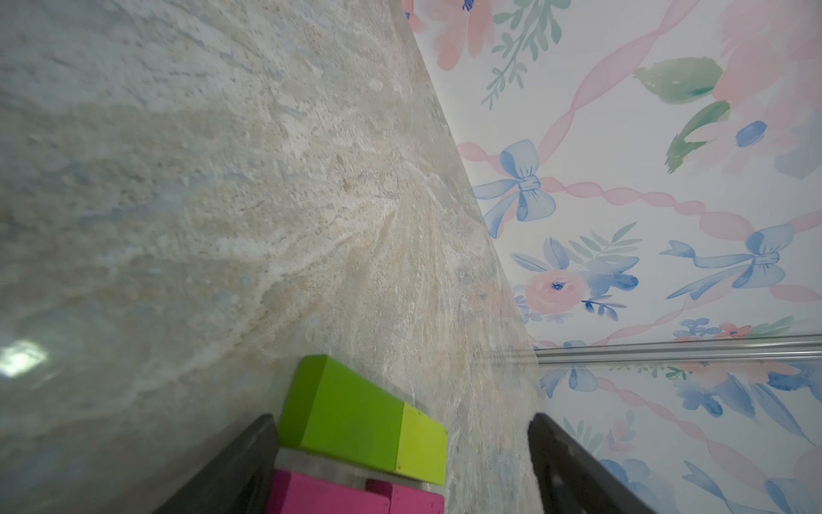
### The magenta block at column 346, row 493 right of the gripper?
no

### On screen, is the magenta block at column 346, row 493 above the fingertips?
No.

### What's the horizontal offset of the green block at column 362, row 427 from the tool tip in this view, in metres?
Close to 0.017 metres to the left.

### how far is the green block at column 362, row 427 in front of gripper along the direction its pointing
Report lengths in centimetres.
Approx. 1.4 centimetres.

